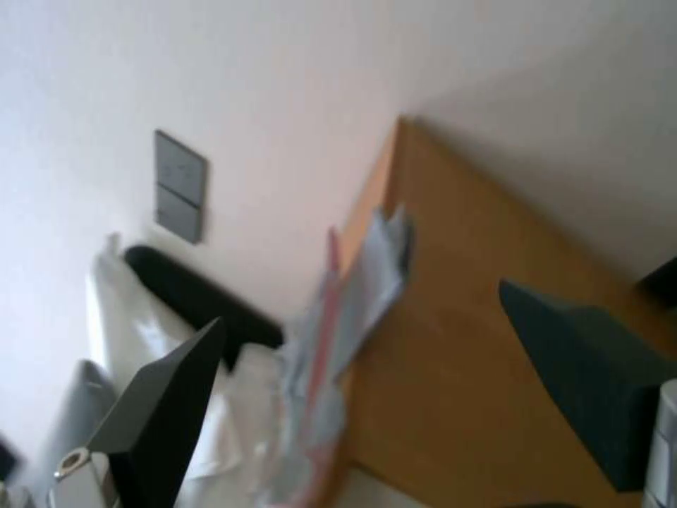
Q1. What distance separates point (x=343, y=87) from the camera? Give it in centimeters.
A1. 42.1cm

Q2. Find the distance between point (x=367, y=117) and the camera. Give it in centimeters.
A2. 43.6cm

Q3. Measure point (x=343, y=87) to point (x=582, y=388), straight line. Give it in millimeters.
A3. 384mm

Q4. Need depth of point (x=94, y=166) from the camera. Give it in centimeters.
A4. 63.1cm

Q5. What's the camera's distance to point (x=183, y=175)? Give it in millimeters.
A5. 581mm

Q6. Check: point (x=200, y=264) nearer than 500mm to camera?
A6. nope

